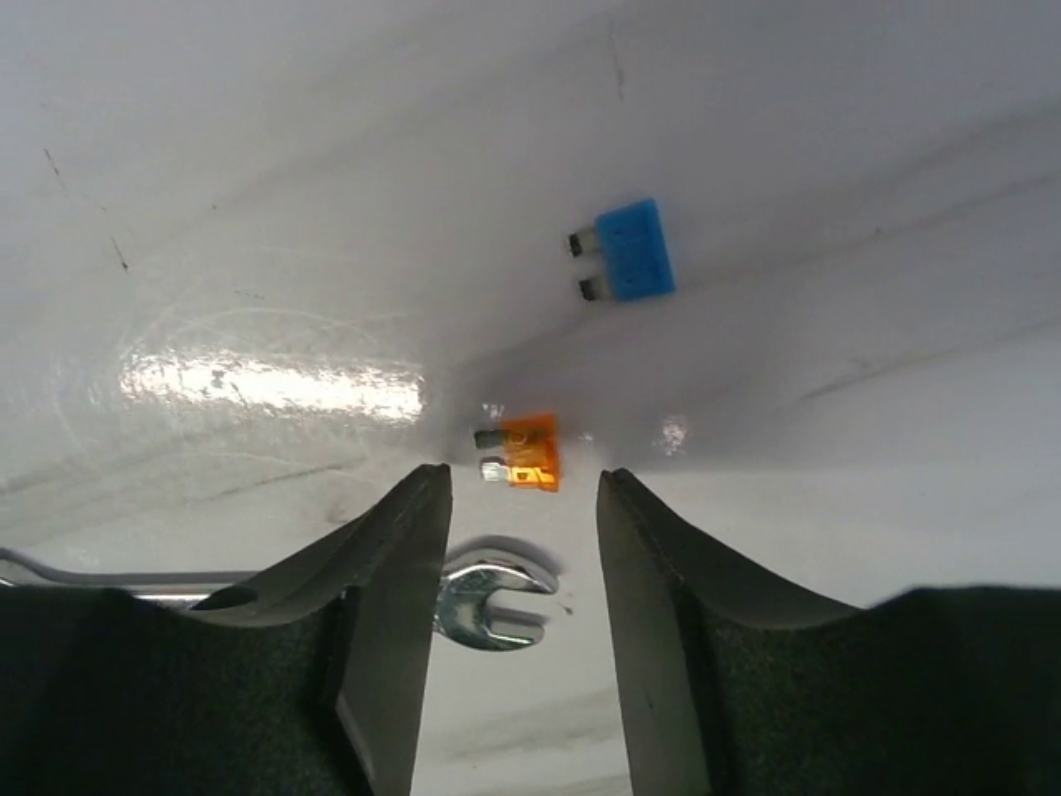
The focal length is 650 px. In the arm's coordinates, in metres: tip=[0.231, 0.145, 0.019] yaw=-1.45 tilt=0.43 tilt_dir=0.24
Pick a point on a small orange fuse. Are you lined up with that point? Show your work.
Small orange fuse: at (528, 465)
Spot straight below the gripper: (513, 466)
Error right in the picture: about 0.004 m
Error up in the picture: about 0.001 m
Picture right, in the arm's axes = (cos(yaw), sin(yaw)) = (cos(-1.45), sin(-1.45)) = (0.121, -0.993)
Picture up, in the arm's axes = (-sin(yaw), cos(yaw)) = (0.993, 0.121)
Move = error right * picture right + error up * picture up = 0.004 * (0.121, -0.993) + 0.001 * (0.993, 0.121) = (0.001, -0.004) m
Target = tip + move = (0.231, 0.145) + (0.001, -0.004) = (0.232, 0.141) m
Distance to move = sqrt(0.001^2 + (-0.004)^2) = 0.004 m
Lined up (within 0.02 m)? 0.004 < 0.02, so yes
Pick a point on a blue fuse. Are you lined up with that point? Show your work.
Blue fuse: at (627, 232)
Spot straight below the gripper: (513, 466)
Error right in the picture: about 0.024 m
Error up in the picture: about 0.055 m
Picture right, in the arm's axes = (cos(yaw), sin(yaw)) = (cos(-1.45), sin(-1.45)) = (0.121, -0.993)
Picture up, in the arm's axes = (-sin(yaw), cos(yaw)) = (0.993, 0.121)
Move = error right * picture right + error up * picture up = 0.024 * (0.121, -0.993) + 0.055 * (0.993, 0.121) = (0.058, -0.017) m
Target = tip + move = (0.231, 0.145) + (0.058, -0.017) = (0.289, 0.128) m
Distance to move = sqrt(0.058^2 + (-0.017)^2) = 0.060 m
Lined up (within 0.02 m)? 0.060 >= 0.02, so no
